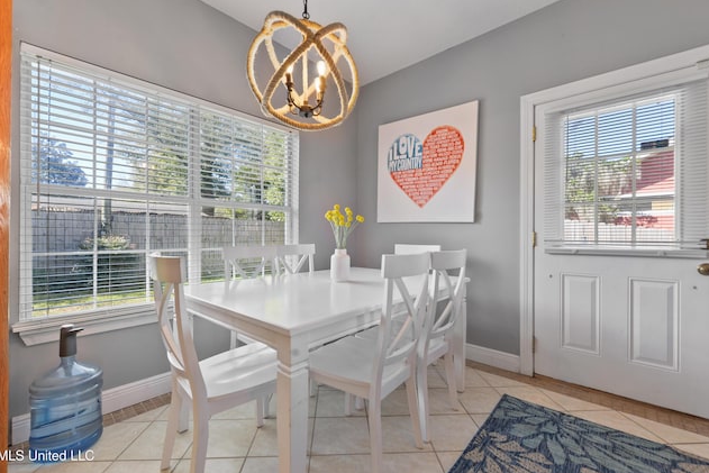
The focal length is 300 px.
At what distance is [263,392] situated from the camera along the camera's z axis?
1277 millimetres

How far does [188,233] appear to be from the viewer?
7.18ft

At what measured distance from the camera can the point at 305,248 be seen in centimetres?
245

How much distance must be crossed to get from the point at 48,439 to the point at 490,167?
125 inches

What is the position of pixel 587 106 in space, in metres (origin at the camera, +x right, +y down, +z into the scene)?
(1.60, -0.90, 2.09)

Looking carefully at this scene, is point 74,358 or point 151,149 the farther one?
point 151,149

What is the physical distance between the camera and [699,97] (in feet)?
5.69

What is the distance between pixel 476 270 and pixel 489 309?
0.33 m

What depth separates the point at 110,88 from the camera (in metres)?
1.82

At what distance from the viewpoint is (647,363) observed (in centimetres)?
188

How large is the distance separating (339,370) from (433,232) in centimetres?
179

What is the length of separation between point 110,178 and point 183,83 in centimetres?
82

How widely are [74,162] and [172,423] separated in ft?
4.90

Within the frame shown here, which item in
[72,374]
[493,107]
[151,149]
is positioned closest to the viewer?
[72,374]

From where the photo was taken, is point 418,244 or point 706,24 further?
point 418,244

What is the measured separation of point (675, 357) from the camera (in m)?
1.80

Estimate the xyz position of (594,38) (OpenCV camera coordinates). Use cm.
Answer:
(161, -132, 203)

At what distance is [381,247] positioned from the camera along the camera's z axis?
10.6 ft

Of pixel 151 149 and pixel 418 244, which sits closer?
pixel 151 149

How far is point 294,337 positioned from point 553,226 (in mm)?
2067

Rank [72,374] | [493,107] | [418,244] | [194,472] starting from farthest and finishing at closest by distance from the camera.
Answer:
[418,244] → [493,107] → [72,374] → [194,472]

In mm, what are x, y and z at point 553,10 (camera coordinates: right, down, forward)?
(1429, -1621, 2182)

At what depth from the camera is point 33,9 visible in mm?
1553
